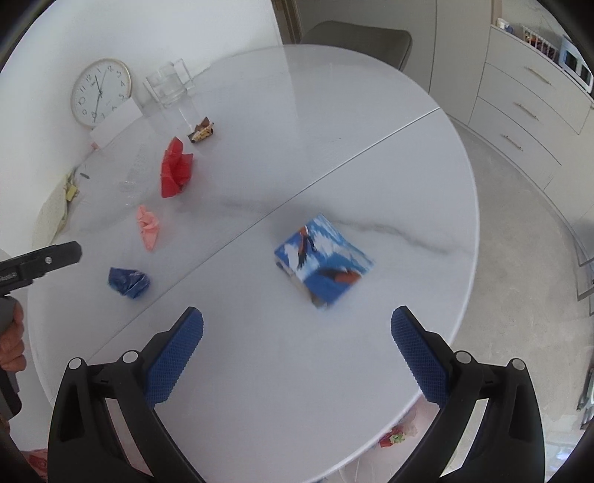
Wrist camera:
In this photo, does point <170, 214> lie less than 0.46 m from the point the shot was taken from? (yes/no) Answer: Yes.
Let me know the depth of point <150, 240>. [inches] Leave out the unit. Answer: 10.0
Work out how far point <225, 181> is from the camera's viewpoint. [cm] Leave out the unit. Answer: 28.3
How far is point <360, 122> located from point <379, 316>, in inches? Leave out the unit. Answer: 10.6
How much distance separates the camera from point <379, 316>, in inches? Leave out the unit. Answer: 7.0
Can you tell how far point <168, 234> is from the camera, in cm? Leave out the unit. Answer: 26.2
